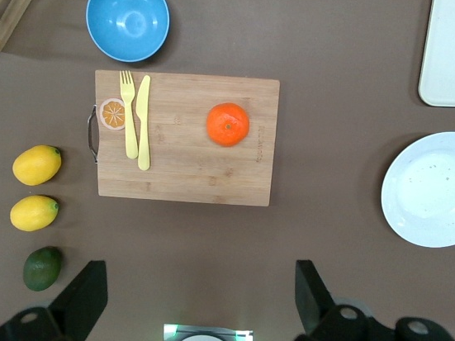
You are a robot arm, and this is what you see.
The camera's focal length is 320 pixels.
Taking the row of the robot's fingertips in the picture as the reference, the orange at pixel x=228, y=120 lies above it.
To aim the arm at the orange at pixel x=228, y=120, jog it 0.8 in right and 2.9 in up.
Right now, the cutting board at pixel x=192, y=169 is 17.5 in from the gripper tips.
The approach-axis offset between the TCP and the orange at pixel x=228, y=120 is 14.5 in.
